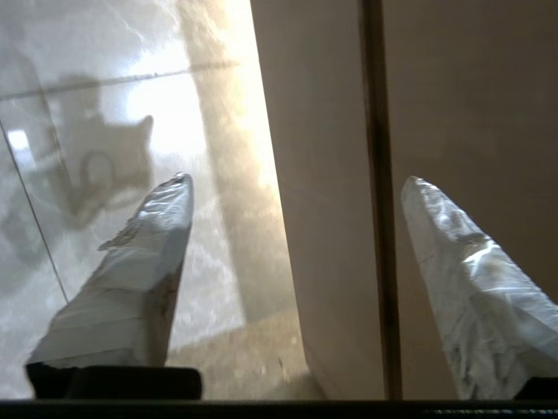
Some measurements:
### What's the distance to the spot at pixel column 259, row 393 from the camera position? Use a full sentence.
In camera coordinates, the spot at pixel column 259, row 393 has a depth of 71.3 centimeters.

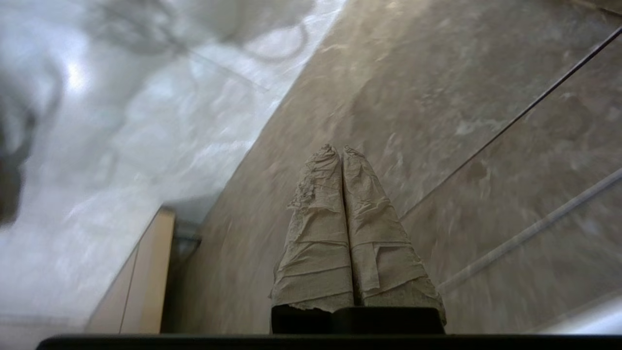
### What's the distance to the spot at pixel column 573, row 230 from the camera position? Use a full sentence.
In camera coordinates, the spot at pixel column 573, row 230 has a depth of 21.7 centimeters.

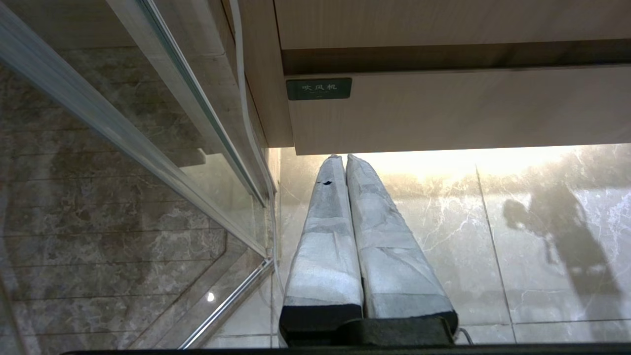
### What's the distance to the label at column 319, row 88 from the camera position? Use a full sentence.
In camera coordinates, the label at column 319, row 88 has a depth of 47.3 centimeters.

